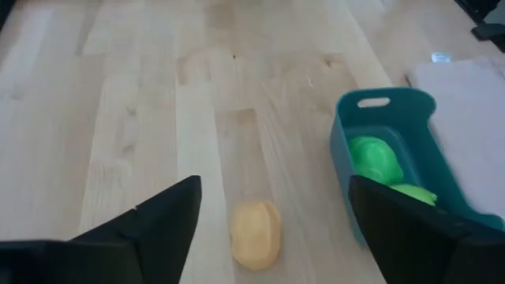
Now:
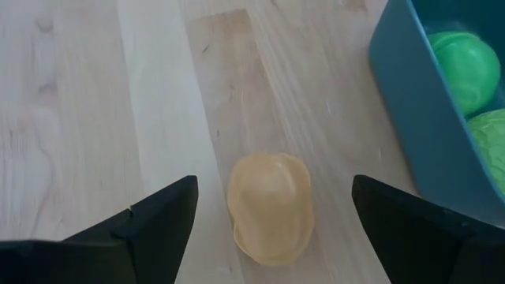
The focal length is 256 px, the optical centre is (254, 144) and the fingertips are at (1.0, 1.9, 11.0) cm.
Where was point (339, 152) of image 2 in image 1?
[304, 203]
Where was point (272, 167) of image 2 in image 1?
[258, 207]
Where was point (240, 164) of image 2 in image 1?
[240, 206]
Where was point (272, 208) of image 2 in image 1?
[255, 231]
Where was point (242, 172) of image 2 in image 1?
[240, 210]
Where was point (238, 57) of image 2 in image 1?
[246, 139]
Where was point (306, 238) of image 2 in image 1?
[274, 253]
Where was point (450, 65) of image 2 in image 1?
[363, 157]
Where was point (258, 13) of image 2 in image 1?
[262, 111]
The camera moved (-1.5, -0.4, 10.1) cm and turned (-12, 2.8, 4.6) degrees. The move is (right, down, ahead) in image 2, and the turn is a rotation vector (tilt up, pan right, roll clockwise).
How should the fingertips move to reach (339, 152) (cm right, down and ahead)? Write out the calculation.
In image 1: (304, 203)
Lens distortion: small
With the camera's turn undone = (304, 203) rotated by (12, -2.8, -4.6) degrees = (292, 145)
Disparity in x = 292 - 339 = -47 px
Pixels from centre = 292 - 254 = 38 px
Depth = (focal length · move right - pixels from centre · move ahead) / disparity = (256 · (-1.5) - 38 · 10.1) / (-47) = (-384 - 383.8) / (-47) = -767.8 / (-47) = 16.3 cm
Right of the camera = (x - centre x) · depth / focal length = (339 - 254) · 16.3 / 256 = 5.4 cm
Down from the camera = (y - centre y) · depth / focal length = (152 - 144) · 16.3 / 256 = 0.5 cm
From the fingertips = (right, down, depth) - fingertips = (5.4, 0.5, 16.3) - (1.0, 1.9, 11.0) = (4.4, -1.4, 5.3) cm
Between the fingers? no
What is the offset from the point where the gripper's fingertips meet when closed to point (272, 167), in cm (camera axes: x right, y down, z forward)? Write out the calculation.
In image 1: (258, 207)
Lens distortion: small
With the camera's turn undone = (258, 207) rotated by (12, -2.8, -4.6) degrees = (248, 152)
Disparity in x = 248 - 272 = -24 px
Pixels from centre = 248 - 254 = -6 px
Depth = (focal length · move right - pixels from centre · move ahead) / disparity = (256 · (-1.5) - (-6) · 10.1) / (-24) = (-384 - (-60.6)) / (-24) = -323.4 / (-24) = 13.5 cm
Right of the camera = (x - centre x) · depth / focal length = (272 - 254) · 13.5 / 256 = 0.9 cm
Down from the camera = (y - centre y) · depth / focal length = (167 - 144) · 13.5 / 256 = 1.2 cm
From the fingertips = (right, down, depth) - fingertips = (0.9, 1.2, 13.5) - (1.0, 1.9, 11.0) = (-0.1, -0.7, 2.5) cm
Between the fingers? no
